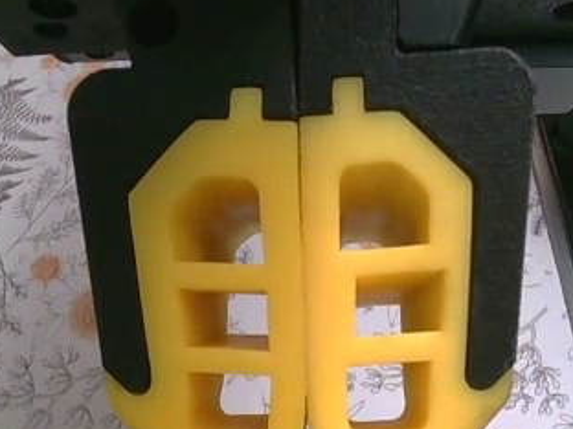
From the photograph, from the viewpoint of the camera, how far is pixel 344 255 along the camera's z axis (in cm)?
8.7

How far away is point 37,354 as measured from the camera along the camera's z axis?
398 mm

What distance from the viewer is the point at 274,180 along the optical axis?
0.284 feet

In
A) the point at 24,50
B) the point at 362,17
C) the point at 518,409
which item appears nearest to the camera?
the point at 362,17

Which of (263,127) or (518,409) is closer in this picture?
(263,127)

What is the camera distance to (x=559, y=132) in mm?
418

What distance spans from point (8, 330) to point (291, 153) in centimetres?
37.3

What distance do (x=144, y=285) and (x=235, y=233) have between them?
0.02 metres

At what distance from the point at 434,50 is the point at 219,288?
3.8cm

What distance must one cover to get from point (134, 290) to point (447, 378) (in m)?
0.04

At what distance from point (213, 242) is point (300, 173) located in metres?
0.02

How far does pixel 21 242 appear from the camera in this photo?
46.1 cm

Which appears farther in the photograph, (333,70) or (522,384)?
(522,384)

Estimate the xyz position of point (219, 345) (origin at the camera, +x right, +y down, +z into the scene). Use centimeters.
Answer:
(-0.9, 1.7, 9.3)

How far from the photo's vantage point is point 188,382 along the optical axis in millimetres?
91

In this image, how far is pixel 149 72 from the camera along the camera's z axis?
88 millimetres

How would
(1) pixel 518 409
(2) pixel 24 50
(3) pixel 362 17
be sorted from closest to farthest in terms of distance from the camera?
(3) pixel 362 17 < (2) pixel 24 50 < (1) pixel 518 409

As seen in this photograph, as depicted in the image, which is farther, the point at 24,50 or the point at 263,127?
the point at 24,50

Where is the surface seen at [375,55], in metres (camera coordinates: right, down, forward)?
(0.010, -0.018, 0.083)

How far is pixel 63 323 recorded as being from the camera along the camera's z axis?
41.0 centimetres

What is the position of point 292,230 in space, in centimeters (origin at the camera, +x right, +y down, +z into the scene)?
(0.1, 0.2, 8.7)

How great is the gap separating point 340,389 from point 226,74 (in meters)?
0.04

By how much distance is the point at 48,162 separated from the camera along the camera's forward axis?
0.51 metres
